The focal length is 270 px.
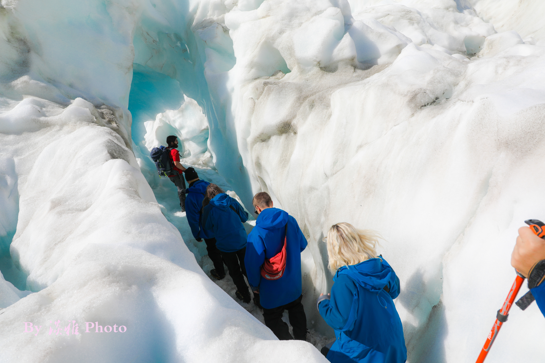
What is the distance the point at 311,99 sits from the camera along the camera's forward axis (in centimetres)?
297

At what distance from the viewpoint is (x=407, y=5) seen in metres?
6.01

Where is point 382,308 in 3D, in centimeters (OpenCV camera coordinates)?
(56, 65, 140)

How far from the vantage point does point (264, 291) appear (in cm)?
220

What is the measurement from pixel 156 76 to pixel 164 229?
22.3ft

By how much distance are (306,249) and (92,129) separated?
2714mm

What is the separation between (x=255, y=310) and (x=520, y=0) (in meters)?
8.32

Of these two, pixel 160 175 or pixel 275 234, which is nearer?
pixel 275 234

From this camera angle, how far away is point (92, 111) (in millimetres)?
3402

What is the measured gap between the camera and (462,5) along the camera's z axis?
5961 mm

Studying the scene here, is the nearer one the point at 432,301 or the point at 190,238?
the point at 432,301

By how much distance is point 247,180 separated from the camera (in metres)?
4.56

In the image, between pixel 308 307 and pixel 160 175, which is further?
pixel 160 175

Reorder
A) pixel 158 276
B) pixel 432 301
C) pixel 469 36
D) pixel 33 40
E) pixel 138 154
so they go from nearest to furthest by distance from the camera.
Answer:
pixel 158 276, pixel 432 301, pixel 33 40, pixel 469 36, pixel 138 154

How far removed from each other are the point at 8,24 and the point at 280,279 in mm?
4444

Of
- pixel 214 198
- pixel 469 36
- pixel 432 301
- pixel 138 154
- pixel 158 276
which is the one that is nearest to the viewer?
pixel 158 276

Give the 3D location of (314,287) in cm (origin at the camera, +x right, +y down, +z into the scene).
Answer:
(45, 114, 293)

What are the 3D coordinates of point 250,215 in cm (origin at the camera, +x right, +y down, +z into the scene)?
(-40, 62, 506)

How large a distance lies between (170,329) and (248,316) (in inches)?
13.5

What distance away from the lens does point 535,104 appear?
1.42 meters

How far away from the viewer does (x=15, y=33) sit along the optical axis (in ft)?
11.3

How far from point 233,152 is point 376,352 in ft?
12.5

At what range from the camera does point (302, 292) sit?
9.98 feet
